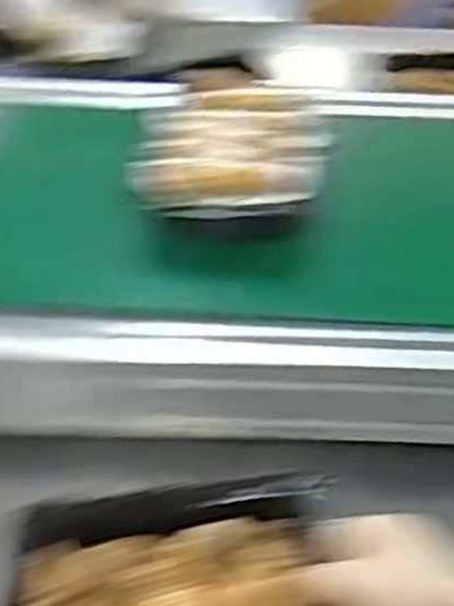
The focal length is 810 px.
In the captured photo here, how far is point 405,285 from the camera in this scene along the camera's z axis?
3.129 ft

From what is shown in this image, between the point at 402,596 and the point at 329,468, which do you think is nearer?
the point at 402,596

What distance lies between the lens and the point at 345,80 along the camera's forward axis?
959 millimetres

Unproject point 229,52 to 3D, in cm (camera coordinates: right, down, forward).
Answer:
(0.4, -30.1, 100.5)

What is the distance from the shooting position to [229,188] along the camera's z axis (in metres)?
0.565

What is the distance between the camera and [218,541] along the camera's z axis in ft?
1.545

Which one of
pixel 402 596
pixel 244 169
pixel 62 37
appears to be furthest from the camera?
pixel 62 37

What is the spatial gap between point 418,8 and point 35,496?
138.0 centimetres

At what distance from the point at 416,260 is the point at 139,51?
41.2 centimetres

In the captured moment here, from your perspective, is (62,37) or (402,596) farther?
(62,37)

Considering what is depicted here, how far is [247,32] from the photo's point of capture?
1.057 m

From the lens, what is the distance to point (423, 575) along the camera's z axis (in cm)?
37.9

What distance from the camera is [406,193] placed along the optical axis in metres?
0.920

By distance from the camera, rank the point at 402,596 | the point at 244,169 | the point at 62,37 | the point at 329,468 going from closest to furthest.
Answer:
1. the point at 402,596
2. the point at 244,169
3. the point at 329,468
4. the point at 62,37

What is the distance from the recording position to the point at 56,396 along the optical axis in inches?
25.80

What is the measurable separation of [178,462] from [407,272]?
15.89 inches

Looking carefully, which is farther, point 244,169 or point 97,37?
point 97,37

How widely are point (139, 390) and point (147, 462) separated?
0.206 ft

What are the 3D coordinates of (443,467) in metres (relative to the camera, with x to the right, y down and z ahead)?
(0.179, 0.136, 0.657)

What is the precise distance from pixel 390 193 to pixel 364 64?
0.585ft

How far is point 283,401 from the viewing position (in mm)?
658

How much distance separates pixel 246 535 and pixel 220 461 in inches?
8.35

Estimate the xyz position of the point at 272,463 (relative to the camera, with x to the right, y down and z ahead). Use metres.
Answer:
(0.038, 0.137, 0.680)
